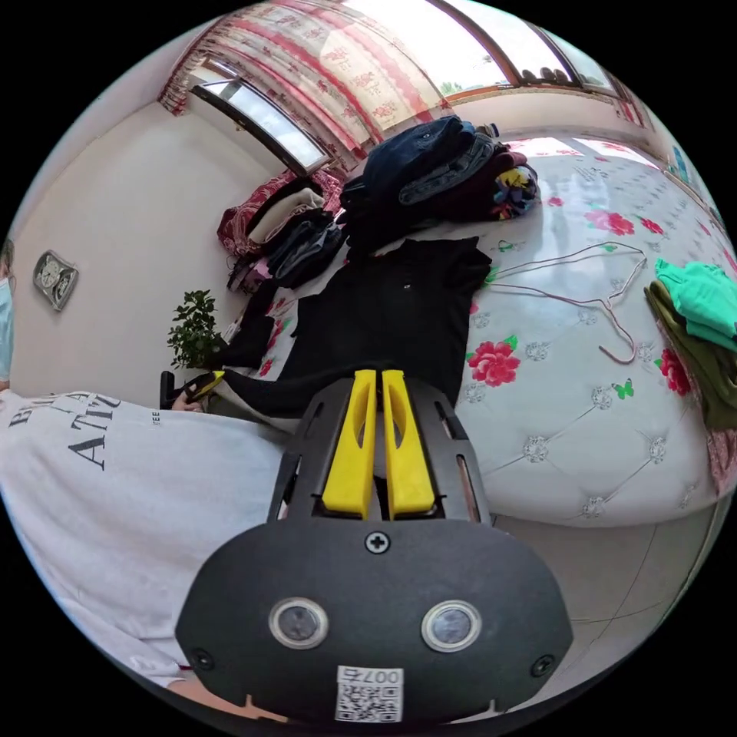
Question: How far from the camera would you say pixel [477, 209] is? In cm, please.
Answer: 45 cm

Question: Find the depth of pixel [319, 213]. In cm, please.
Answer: 78 cm

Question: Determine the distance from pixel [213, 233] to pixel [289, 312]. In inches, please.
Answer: 50 in

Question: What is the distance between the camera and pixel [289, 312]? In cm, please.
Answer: 93 cm

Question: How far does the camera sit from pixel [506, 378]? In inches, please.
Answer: 11 in

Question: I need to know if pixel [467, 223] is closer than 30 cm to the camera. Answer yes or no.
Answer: No

